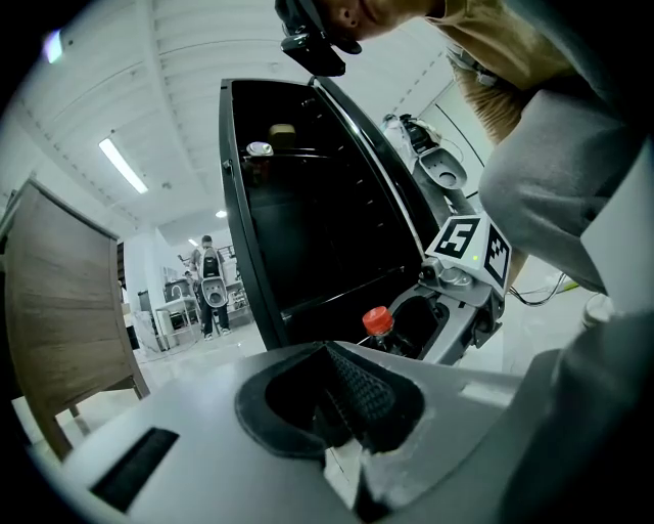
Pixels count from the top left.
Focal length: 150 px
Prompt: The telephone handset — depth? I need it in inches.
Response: The camera can't see the telephone handset from here.

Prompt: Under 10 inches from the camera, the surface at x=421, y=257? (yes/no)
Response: No.

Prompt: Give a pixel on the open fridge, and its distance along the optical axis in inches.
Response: x=308, y=226, 21.2 inches

